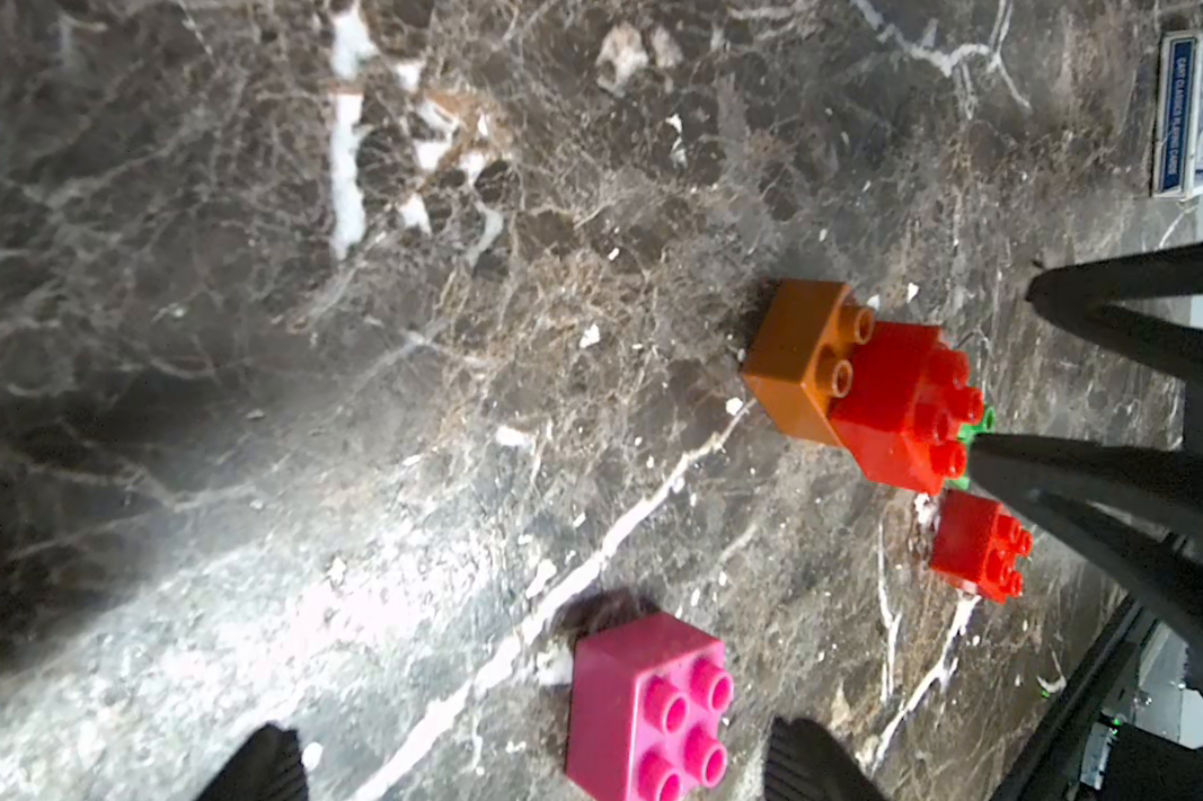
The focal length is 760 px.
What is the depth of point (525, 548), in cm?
16.5
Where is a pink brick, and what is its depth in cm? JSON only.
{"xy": [652, 685], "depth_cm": 16.6}
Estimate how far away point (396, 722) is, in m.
0.147
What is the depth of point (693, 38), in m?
0.185
